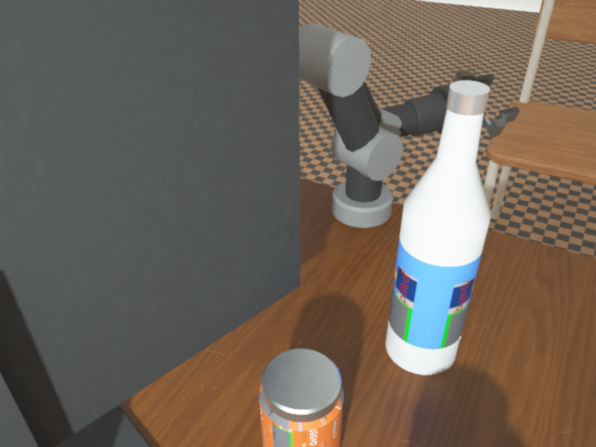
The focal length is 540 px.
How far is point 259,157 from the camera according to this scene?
0.42 m

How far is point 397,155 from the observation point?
74.2cm

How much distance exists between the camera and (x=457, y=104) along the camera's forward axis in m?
0.42

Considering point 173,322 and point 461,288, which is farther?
point 461,288

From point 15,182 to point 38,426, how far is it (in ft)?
0.64

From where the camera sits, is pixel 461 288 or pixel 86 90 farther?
pixel 461 288

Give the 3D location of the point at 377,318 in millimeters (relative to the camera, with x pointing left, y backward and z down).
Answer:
(-94, -639, 112)

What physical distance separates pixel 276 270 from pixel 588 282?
426 millimetres

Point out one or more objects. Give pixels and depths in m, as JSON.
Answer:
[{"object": "bottle", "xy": [440, 242], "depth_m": 0.470}, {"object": "jar", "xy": [301, 400], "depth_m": 0.421}]

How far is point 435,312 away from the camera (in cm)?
51.8

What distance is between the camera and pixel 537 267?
711 mm

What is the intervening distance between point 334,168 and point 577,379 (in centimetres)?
182.4

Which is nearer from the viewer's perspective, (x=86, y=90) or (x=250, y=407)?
(x=86, y=90)

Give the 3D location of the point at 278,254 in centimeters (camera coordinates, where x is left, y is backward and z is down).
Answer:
(1.8, -49.4, 2.9)

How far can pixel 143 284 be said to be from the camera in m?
0.39

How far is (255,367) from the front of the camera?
1.901ft

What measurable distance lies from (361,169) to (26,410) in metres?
0.50

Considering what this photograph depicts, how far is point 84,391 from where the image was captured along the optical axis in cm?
39.6
